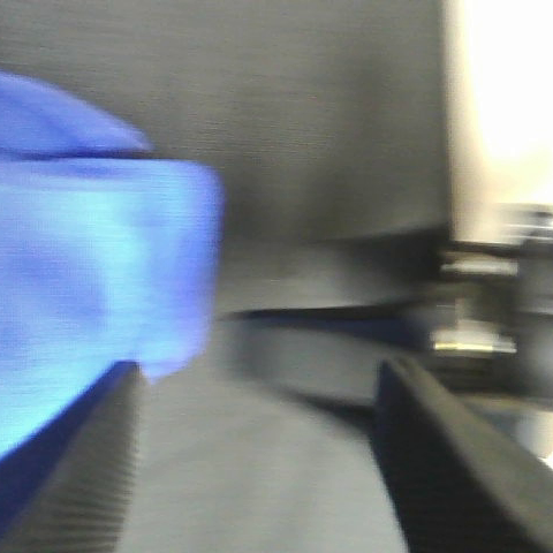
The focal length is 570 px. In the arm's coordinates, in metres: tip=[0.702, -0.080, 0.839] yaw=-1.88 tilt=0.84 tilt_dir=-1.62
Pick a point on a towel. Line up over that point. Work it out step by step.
Towel: at (32, 311)
Going straight down, the gripper lands at: (28, 309)
Offset right in the picture: about 0.002 m
Offset up in the picture: about -0.002 m
Picture right, in the arm's axes = (cos(yaw), sin(yaw)) = (cos(-1.88), sin(-1.88)) = (-0.304, -0.953)
Picture up, in the arm's axes = (-sin(yaw), cos(yaw)) = (0.953, -0.304)
Move = offset right * picture right + offset up * picture up = 0.002 * (-0.304, -0.953) + (-0.002) * (0.953, -0.304) = (-0.003, -0.001) m
New position = tip + move = (0.702, -0.080) + (-0.003, -0.001) = (0.699, -0.081) m
Distance to move = sqrt((-0.003)^2 + (-0.001)^2) = 0.003 m
Lined up before the move (within 0.02 m)? 0.003 < 0.02, so yes
